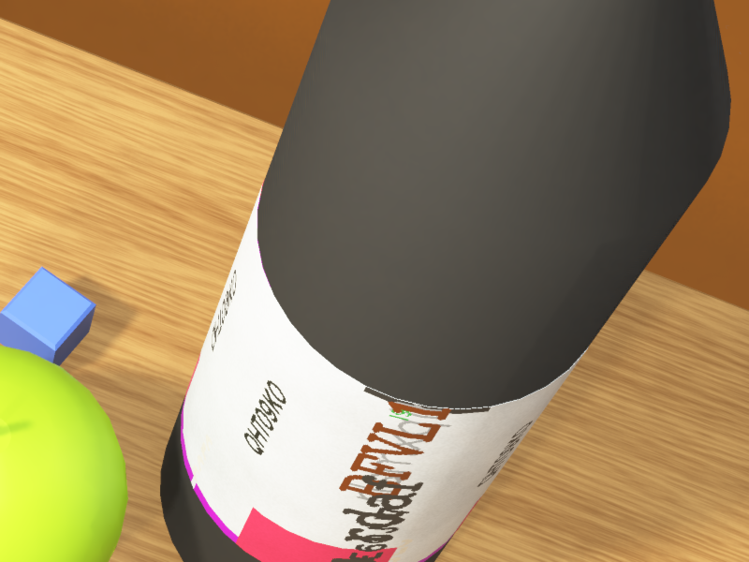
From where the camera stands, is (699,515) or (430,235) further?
(699,515)

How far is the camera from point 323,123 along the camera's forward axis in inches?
17.05

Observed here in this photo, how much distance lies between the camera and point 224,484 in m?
0.56

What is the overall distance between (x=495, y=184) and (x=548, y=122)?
0.02 m

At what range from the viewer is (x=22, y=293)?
2.039ft

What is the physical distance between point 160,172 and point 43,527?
17.1cm

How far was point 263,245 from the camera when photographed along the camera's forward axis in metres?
0.49

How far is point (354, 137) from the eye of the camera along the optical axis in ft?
1.38

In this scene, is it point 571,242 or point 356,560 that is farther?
point 356,560

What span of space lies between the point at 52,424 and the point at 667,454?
0.22 m

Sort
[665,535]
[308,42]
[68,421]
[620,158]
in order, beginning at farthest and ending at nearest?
[308,42] > [665,535] > [68,421] > [620,158]

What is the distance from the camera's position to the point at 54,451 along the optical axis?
0.54 meters

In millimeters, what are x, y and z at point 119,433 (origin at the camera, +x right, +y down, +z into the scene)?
(-77, 46, 630)

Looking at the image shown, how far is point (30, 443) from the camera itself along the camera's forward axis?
54.1 cm

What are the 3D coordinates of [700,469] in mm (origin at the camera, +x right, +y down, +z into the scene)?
(105, 61, 671)

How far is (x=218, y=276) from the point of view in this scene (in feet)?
2.18

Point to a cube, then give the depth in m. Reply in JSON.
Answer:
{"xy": [46, 317], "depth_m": 0.620}

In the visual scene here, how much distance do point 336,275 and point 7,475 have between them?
0.13 m
